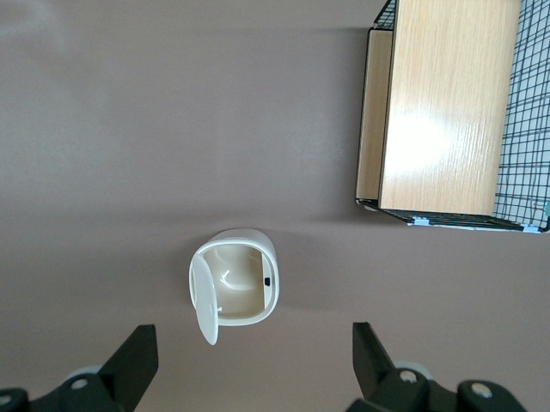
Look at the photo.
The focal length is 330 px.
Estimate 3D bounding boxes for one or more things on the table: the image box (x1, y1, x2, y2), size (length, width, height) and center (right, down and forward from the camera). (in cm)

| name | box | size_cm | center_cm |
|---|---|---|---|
| white plastic container | [189, 229, 279, 345] | [13.6, 13.1, 23.3] | [-6.1, 10.8, 50.8] |

